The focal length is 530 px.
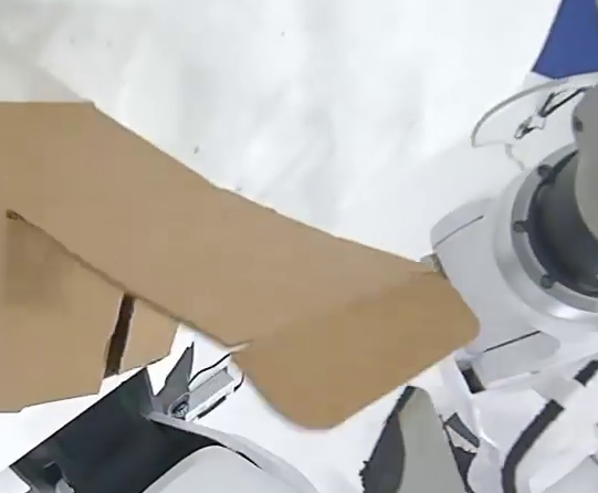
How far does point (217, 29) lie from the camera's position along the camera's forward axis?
10.58 inches

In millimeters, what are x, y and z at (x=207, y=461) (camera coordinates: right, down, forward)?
(-84, 212, 503)

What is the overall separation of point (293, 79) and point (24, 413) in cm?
24.7

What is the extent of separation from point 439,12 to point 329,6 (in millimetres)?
115

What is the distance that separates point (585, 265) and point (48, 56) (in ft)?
0.72

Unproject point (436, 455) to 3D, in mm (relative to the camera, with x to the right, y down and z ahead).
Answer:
(27, 40, 107)

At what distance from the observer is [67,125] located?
0.670 feet

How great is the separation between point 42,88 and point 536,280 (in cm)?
21.5

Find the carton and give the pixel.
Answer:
(35,283)

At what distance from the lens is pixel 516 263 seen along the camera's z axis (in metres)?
0.26

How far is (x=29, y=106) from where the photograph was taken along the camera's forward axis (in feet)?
0.68

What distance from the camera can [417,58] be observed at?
41.8 cm

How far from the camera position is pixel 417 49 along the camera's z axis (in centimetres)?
41.2

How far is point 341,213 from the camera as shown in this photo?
452mm

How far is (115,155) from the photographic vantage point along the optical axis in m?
0.19
